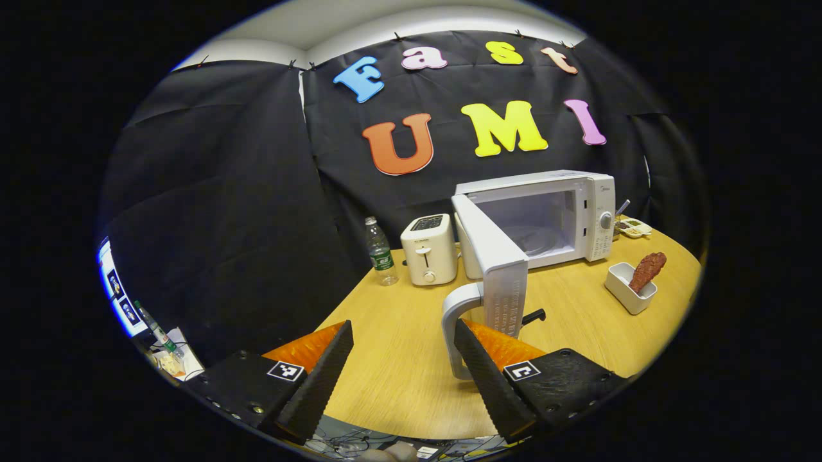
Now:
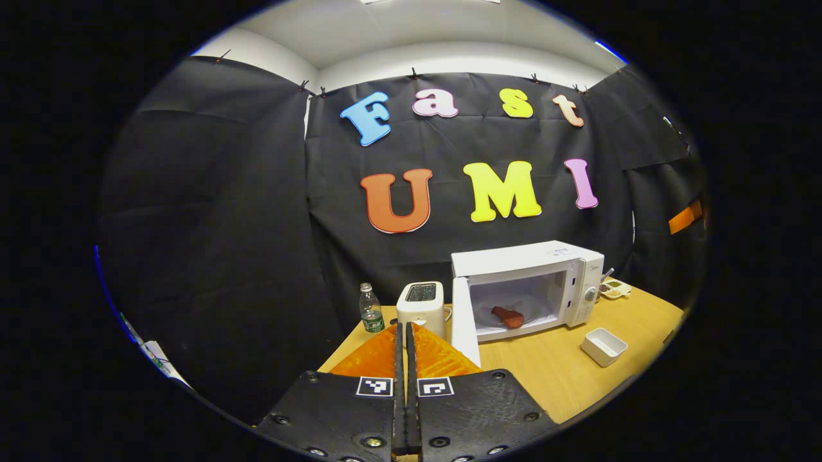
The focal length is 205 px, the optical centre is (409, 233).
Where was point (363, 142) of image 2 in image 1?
[360, 100]
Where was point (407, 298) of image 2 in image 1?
[412, 228]
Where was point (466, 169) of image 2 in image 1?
[464, 110]
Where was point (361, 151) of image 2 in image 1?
[359, 107]
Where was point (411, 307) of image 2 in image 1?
[415, 235]
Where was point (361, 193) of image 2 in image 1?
[364, 143]
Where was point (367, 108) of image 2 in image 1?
[358, 71]
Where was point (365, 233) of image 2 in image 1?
[372, 179]
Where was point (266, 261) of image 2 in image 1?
[281, 219]
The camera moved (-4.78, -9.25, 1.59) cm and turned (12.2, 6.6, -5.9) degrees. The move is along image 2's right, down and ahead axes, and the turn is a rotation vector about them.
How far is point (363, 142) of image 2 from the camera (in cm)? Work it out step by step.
Match in image 1: (360, 100)
Lens distortion: too large to triangulate
Estimated depth ≈ 81.5 cm
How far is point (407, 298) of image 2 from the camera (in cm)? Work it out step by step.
Match in image 1: (412, 228)
Lens distortion: too large to triangulate
Estimated depth ≈ 49.4 cm
